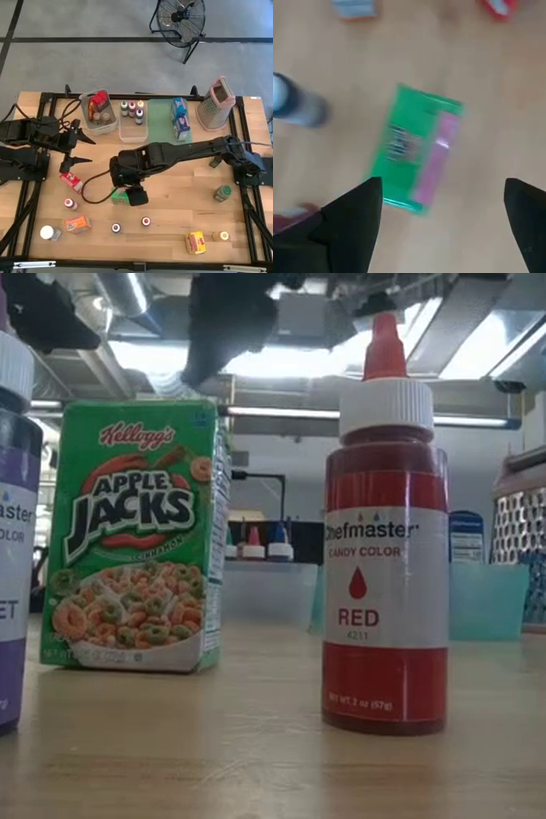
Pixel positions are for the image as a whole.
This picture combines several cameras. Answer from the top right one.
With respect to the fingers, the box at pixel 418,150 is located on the left.
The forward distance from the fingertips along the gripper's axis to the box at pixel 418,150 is 42mm.
